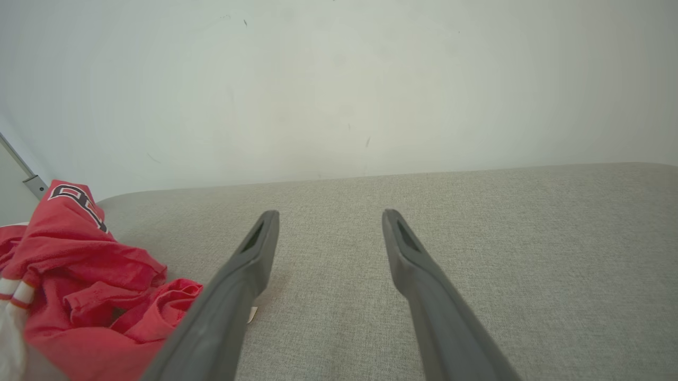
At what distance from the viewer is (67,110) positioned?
646 mm

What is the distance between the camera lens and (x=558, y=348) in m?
0.149

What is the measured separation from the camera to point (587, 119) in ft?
1.334

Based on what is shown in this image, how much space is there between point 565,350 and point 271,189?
0.366m

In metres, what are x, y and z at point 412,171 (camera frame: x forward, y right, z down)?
(0.525, 0.151, -0.034)

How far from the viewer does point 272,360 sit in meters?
0.177

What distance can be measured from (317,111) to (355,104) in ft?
0.246

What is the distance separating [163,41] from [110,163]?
0.423m

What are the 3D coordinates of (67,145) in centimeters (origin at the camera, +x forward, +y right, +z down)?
(71.3, -77.6, -12.2)

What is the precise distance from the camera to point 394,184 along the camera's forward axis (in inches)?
13.68

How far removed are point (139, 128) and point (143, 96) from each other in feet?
0.298

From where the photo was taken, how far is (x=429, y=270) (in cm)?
7.5

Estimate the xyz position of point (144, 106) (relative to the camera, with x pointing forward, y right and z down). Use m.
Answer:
(0.586, -0.444, -0.189)

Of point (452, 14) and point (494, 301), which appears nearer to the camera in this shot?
point (494, 301)

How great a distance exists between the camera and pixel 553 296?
0.176 metres

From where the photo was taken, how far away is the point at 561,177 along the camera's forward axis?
299 mm

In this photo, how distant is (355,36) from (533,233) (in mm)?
379

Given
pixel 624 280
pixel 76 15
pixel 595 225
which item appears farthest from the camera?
pixel 76 15

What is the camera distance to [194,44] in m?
0.489

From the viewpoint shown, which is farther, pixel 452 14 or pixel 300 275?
pixel 452 14

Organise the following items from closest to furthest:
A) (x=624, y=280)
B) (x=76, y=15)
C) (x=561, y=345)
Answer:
(x=561, y=345), (x=624, y=280), (x=76, y=15)

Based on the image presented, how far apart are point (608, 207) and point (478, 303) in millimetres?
183

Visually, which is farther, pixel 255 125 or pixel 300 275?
pixel 255 125
